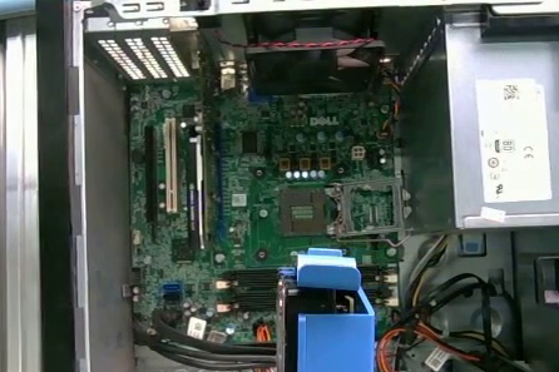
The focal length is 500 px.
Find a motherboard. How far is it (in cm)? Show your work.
Position in the image: (246, 179)
Opposite edges: (132, 211), (404, 211)
Size in the image = 404 - 132 = 272 px
Real size ≈ 24.7 cm
Distance from the camera = focal length × real size / size in the image = 500 × 24.7 / 272 = 45.4 cm
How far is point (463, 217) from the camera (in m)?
0.31
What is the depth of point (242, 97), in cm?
46.1
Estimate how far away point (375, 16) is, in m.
0.32
